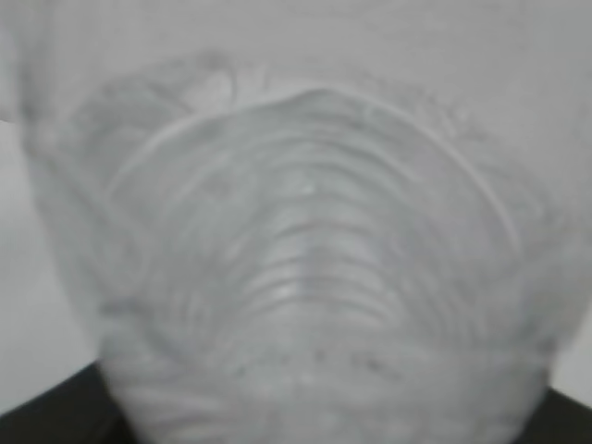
**Question:** Is point [30, 383] less than 26 in away from where the picture was taken?
**Answer:** yes

**Question:** How far off is point [3, 397] from whoever took this picture?
**Answer:** 11.7 in

**Question:** What is the distance between the camera and point [55, 377]?
**Answer:** 12.3 in

**Question:** What's the length of the vector from point [3, 397] to point [55, 377]?
**Answer:** 1.2 in

